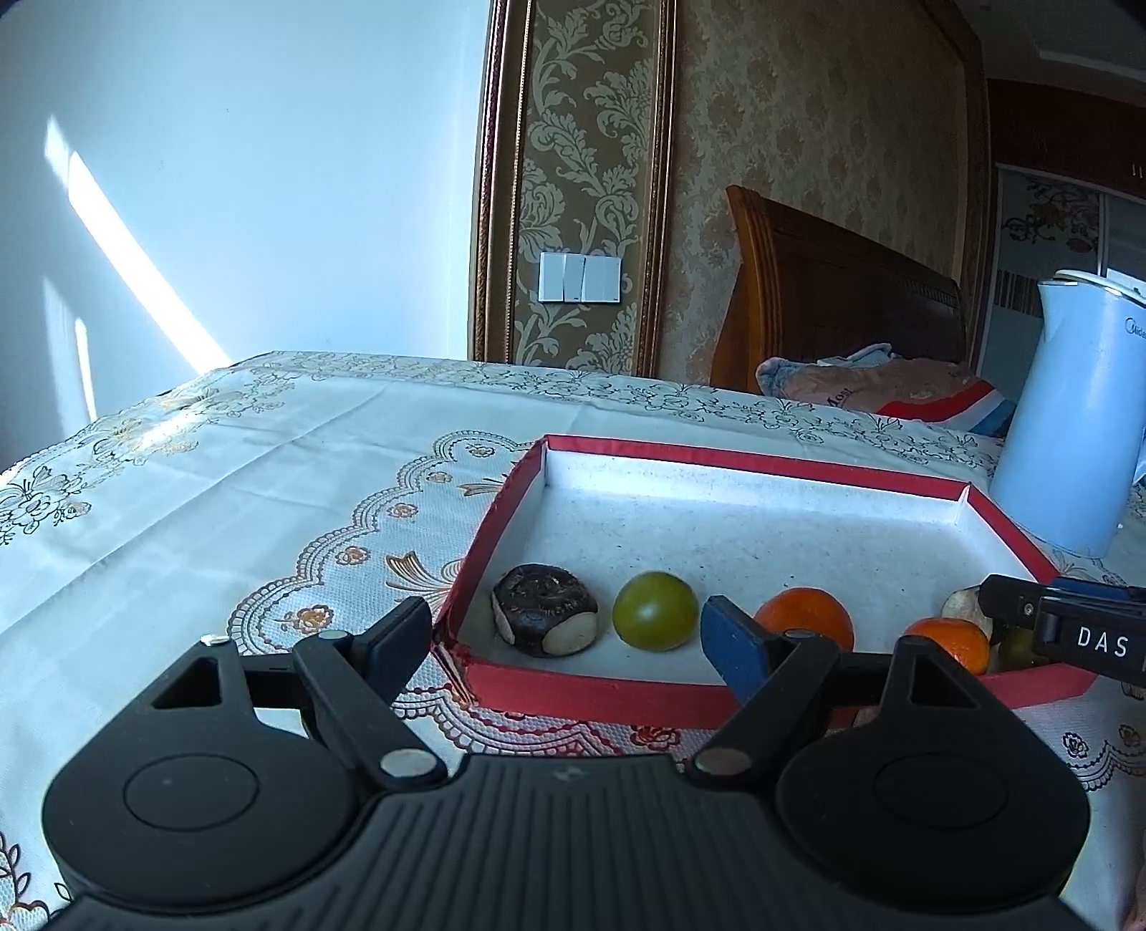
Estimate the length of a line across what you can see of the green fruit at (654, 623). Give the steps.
Physical span ≈ 3.3 cm
Edges: (652, 652), (659, 572)
Apparent span = sqrt((659 - 652)^2 + (652 - 572)^2) = 80 px
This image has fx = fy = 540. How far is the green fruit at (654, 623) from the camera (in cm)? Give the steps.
Depth = focal length * physical span / apparent span = 540 * 3.3 / 80 = 22.3 cm
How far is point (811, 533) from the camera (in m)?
0.308
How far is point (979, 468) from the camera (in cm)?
46.1
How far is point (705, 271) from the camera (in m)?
1.175
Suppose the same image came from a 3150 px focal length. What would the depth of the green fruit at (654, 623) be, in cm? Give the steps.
Depth = focal length * physical span / apparent span = 3150 * 3.3 / 80 = 129.9 cm
